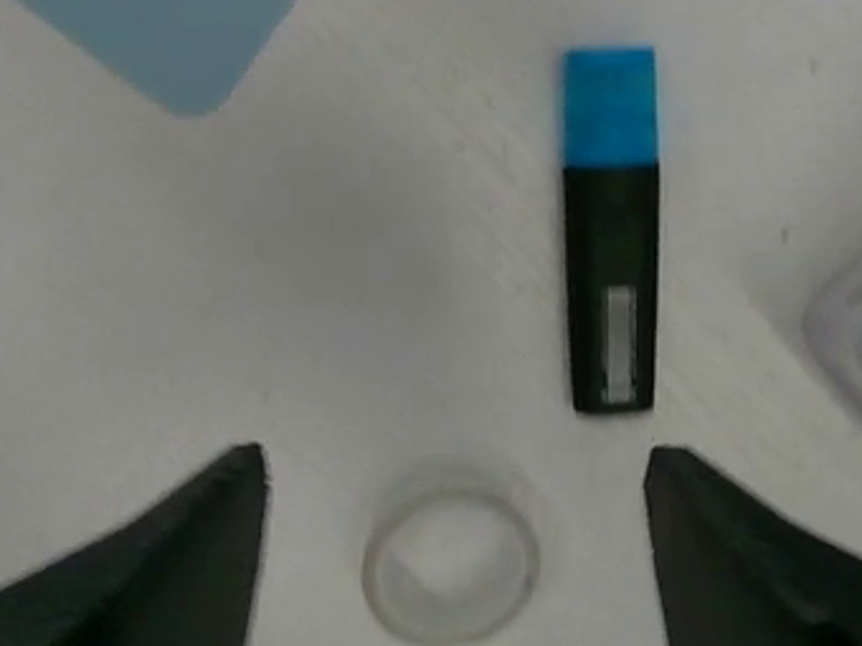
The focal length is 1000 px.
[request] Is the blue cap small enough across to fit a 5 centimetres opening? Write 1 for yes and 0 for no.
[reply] 1
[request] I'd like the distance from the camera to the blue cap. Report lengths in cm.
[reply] 27.5
